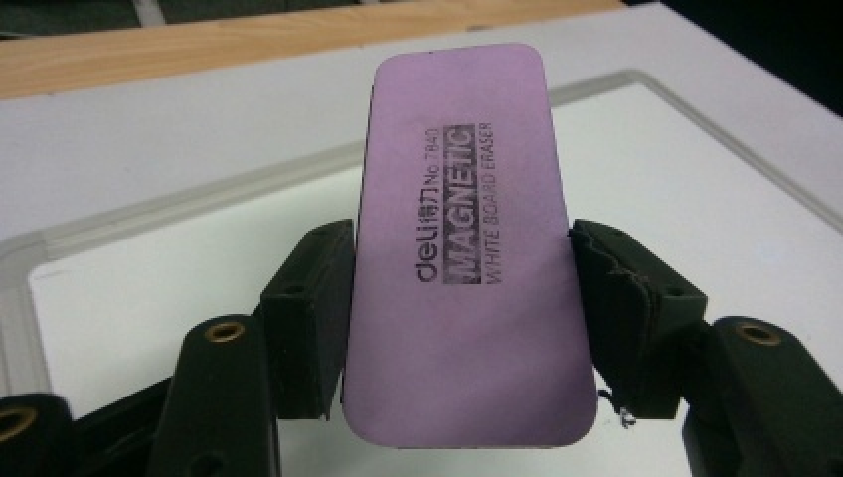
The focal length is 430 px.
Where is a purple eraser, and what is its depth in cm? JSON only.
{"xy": [470, 374], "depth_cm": 8.6}
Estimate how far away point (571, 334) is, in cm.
8.7
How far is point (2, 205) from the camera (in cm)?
19.7
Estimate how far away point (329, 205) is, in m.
0.22
